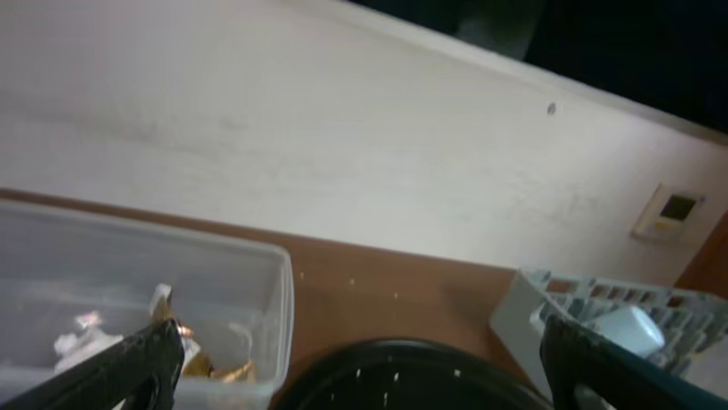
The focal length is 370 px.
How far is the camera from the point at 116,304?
15.45 inches

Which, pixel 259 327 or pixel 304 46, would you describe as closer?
pixel 259 327

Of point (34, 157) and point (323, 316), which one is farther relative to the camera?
point (34, 157)

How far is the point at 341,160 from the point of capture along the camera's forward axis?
62.7 centimetres

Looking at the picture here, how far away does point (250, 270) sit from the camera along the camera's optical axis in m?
0.40

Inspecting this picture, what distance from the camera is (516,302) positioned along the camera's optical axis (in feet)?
1.79

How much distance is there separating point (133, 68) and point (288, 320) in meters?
0.43

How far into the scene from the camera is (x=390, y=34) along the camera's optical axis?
562mm

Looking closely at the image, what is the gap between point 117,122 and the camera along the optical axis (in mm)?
533

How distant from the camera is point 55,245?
36.1 centimetres

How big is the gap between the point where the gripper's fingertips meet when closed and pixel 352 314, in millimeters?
430

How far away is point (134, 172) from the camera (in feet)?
1.86

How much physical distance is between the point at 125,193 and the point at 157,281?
26.1cm

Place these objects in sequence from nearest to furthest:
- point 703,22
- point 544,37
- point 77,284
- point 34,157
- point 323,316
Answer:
point 77,284, point 323,316, point 34,157, point 544,37, point 703,22

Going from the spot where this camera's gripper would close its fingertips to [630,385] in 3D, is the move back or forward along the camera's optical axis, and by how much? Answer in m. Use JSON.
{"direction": "back", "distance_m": 0.030}

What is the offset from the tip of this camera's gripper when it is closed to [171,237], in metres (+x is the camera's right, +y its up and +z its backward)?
(-0.198, 0.001, -0.282)

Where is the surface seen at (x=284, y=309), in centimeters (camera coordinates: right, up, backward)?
(-7.1, -9.2, -32.8)

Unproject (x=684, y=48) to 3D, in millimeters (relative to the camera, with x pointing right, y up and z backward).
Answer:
(594, 293, -680)

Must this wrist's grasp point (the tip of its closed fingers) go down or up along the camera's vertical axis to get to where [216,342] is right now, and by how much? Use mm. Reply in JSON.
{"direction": "down", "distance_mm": 112}

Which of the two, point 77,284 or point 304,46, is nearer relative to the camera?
point 77,284

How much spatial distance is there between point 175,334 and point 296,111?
0.52 metres

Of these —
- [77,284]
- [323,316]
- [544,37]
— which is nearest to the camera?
[77,284]

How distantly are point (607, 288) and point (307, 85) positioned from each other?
598 millimetres

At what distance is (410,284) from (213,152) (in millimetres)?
384

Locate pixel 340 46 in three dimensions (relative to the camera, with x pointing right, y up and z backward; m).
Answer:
(-0.036, 0.240, -0.553)

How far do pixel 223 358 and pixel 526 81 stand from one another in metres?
0.62

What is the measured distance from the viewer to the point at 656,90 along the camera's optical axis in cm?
70.6
